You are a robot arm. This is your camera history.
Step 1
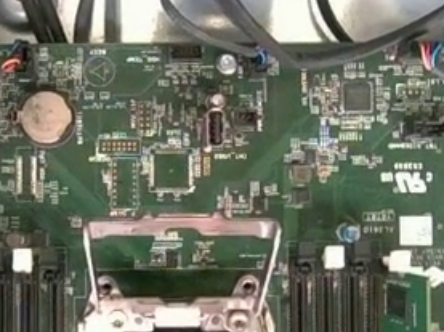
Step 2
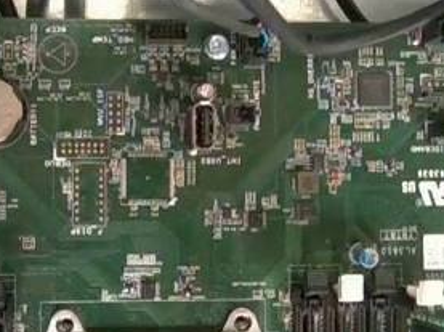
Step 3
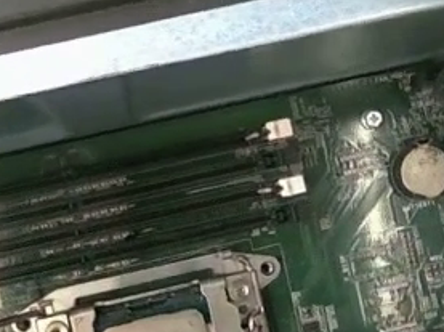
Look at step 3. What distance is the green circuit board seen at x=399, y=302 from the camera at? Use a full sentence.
Measured from the camera, the green circuit board seen at x=399, y=302 is 25.0 centimeters away.
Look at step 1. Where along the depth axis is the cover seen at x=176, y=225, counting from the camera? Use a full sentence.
Seen from the camera, the cover seen at x=176, y=225 lies at a depth of 24.5 centimeters.
